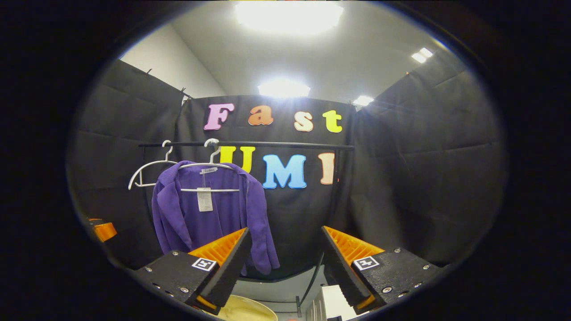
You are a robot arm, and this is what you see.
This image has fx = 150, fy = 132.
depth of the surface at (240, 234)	13.3 centimetres.
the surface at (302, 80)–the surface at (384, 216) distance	316.9 centimetres.
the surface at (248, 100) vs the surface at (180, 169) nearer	The surface at (180, 169).
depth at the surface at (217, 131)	121.1 centimetres.
